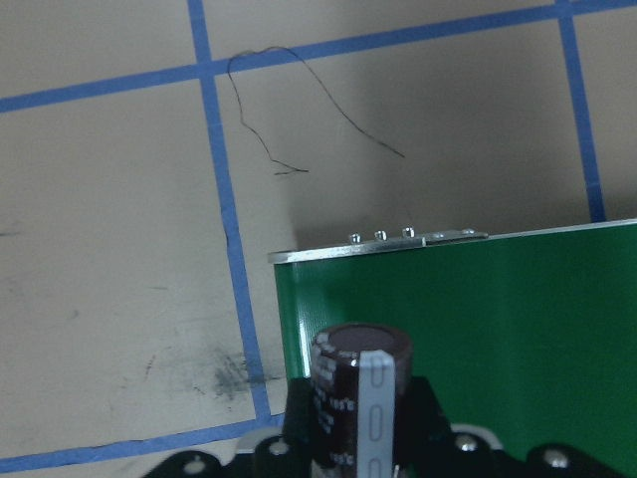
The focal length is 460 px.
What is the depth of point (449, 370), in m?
0.242
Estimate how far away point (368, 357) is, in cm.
13.2
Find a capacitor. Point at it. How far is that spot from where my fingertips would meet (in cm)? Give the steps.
Where the fingertips would meet: at (356, 406), depth ≈ 16.0 cm
Capacitor: at (361, 360), depth ≈ 13.1 cm
Forward = object depth - fingertip depth = 13.1 - 16.0 = -2.9 cm
Right of the fingertips ≈ -0.1 cm
Down from the fingertips ≈ -2.4 cm
Distance = sqrt(forward^2 + right^2 + down^2) = sqrt((-2.9)^2 + (-0.1)^2 + (-2.4)^2) = 3.8 cm
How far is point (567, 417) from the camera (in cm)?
24.3
